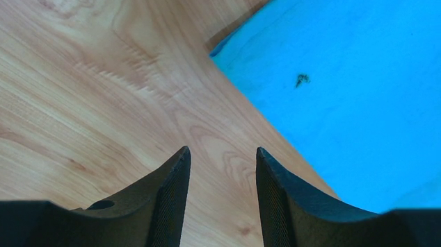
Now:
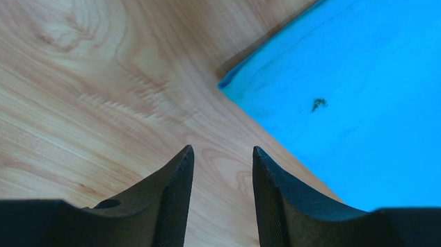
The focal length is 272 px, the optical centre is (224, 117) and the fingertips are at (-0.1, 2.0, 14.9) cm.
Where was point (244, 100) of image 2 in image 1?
[233, 72]
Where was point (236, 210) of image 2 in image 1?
[221, 194]
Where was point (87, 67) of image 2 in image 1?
[85, 35]
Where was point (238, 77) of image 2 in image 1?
[227, 48]
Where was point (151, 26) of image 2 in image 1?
out of view
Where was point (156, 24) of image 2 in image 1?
out of view
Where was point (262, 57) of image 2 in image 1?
[249, 30]
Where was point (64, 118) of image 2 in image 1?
[59, 87]
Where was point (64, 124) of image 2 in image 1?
[59, 93]
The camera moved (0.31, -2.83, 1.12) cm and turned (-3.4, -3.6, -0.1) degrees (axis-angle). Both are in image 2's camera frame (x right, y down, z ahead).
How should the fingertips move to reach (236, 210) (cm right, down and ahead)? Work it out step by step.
Same point in image 1: (221, 194)
Lens distortion: small
With the camera's turn undone = (221, 194) rotated by (3.4, 3.6, 0.1) degrees = (238, 177)
Shift in y = 177 − 210 = -33 px
Pixels from centre = 177 − 117 = 60 px
Depth = (focal length × move down − pixels from centre × move ahead) ÷ shift = (272 × (-2.83) − 60 × 1.12) ÷ (-33) = (-769.76 − 67.2) ÷ (-33) = -836.96 ÷ (-33) = 25.4 cm
Right of the camera = (x − centre x) × depth ÷ focal length = (236 − 224) × 25.4 ÷ 272 = 1.1 cm
Down from the camera = (y − centre y) × depth ÷ focal length = (210 − 117) × 25.4 ÷ 272 = 8.7 cm
From the fingertips = (right, down, depth) − fingertips = (1.1, 8.7, 25.4) − (-0.1, 2.0, 14.9) = (1.2, 6.7, 10.5) cm
Between the fingers? no
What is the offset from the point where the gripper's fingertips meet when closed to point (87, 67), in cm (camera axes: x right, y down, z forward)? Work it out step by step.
Same point in image 1: (85, 35)
Lens distortion: small
With the camera's turn undone = (85, 35) rotated by (3.4, 3.6, 0.1) degrees = (104, 20)
Shift in y = 20 − 67 = -47 px
Pixels from centre = 20 − 117 = -97 px
Depth = (focal length × move down − pixels from centre × move ahead) ÷ shift = (272 × (-2.83) − (-97) × 1.12) ÷ (-47) = (-769.76 − (-108.64)) ÷ (-47) = -661.12 ÷ (-47) = 14.1 cm
Right of the camera = (x − centre x) × depth ÷ focal length = (87 − 224) × 14.1 ÷ 272 = -7.1 cm
Down from the camera = (y − centre y) × depth ÷ focal length = (67 − 117) × 14.1 ÷ 272 = -2.6 cm
From the fingertips = (right, down, depth) − fingertips = (-7.1, -2.6, 14.1) − (-0.1, 2.0, 14.9) = (-7.0, -4.6, -0.8) cm
Between the fingers? no
